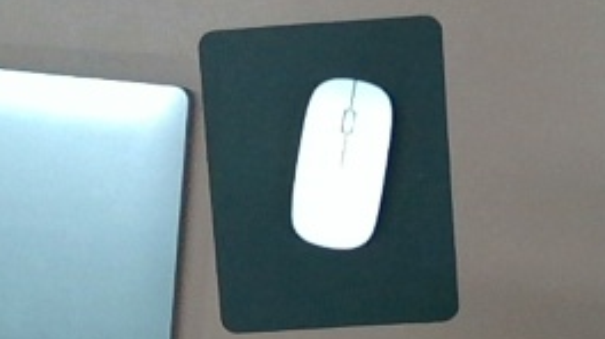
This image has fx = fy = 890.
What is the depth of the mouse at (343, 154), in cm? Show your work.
True span ≈ 11.4 cm
Opposite edges: (328, 248), (356, 81)
Span in the image = √((356 − 328)² + (248 − 81)²) = 169 px
Depth = focal length × true span ÷ span in the image = 890 × 11.4 ÷ 169 = 60.0 cm
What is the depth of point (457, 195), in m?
0.605
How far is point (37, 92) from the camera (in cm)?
59.2
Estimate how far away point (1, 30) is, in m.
0.600
